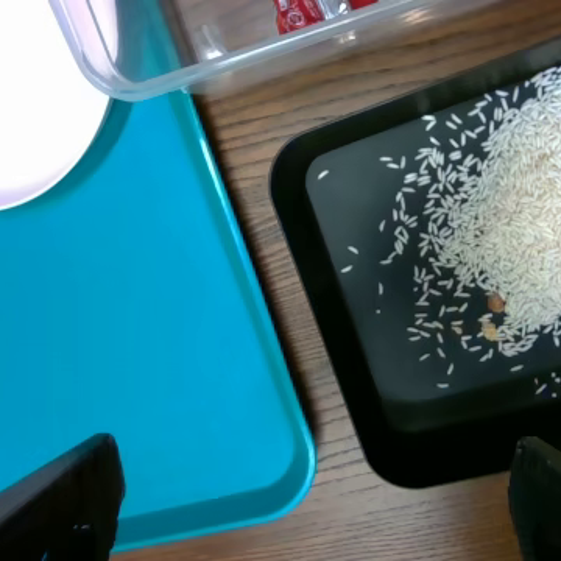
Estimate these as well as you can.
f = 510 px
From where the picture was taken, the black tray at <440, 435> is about 28.9 cm away.
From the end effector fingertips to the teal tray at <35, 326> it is 28.0 cm.
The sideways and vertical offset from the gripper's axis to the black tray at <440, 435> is 7.2 cm right and 13.1 cm down.
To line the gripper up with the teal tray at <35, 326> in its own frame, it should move 17.5 cm left and 8.7 cm down.
